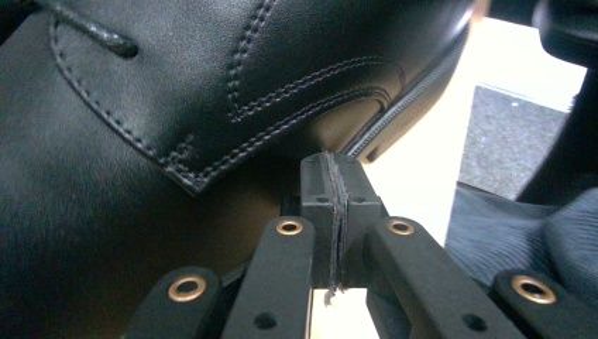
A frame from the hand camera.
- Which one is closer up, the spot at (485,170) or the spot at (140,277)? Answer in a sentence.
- That would be the spot at (140,277).
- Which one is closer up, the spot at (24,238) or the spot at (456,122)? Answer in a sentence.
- That would be the spot at (24,238).
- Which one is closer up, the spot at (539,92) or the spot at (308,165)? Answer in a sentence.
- That would be the spot at (308,165).
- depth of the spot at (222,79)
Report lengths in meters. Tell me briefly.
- 0.10 m or so.
